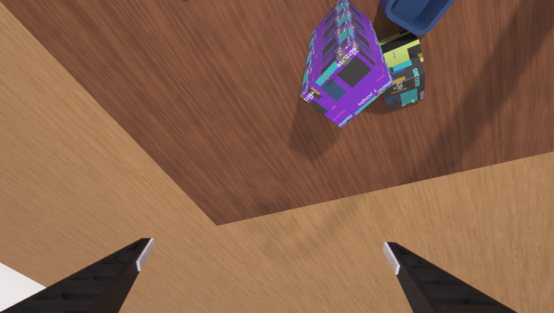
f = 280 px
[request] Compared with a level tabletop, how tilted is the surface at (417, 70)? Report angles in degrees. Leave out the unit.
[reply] 50
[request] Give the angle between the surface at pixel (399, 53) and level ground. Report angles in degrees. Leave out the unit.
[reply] 0
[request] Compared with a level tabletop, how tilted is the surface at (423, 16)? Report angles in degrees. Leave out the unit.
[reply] 90
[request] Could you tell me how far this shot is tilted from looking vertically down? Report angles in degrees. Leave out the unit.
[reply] 41
